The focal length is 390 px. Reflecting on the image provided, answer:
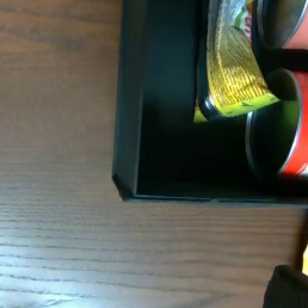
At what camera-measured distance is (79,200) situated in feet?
0.907

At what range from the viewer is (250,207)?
29.9cm

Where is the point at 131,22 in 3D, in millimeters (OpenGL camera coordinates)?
(-14, 81, -237)

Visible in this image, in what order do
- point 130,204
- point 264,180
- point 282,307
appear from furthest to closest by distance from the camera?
point 130,204 > point 264,180 > point 282,307

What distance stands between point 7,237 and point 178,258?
0.412 ft

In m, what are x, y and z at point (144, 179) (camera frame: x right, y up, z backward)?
(-0.007, -0.017, -0.264)

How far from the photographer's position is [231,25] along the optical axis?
261mm

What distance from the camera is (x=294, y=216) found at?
0.306 meters

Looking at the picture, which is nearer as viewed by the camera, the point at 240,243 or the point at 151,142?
the point at 151,142

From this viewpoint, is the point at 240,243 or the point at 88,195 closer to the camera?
the point at 88,195

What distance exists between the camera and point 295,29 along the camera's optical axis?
237mm

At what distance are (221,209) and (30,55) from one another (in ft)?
0.580

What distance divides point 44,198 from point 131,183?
0.319 feet

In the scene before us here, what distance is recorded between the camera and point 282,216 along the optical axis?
0.304 meters

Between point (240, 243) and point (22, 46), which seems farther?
point (240, 243)

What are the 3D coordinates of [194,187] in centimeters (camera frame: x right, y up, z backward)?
(2.3, -2.1, -24.8)

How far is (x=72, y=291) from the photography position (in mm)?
280

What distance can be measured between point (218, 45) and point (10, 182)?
16.6 centimetres

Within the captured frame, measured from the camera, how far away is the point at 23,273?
273 millimetres

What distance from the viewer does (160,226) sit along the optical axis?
11.35 inches

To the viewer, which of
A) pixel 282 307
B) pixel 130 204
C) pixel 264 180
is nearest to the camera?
pixel 282 307

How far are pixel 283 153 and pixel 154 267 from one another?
123 mm

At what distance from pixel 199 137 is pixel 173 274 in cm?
10.1
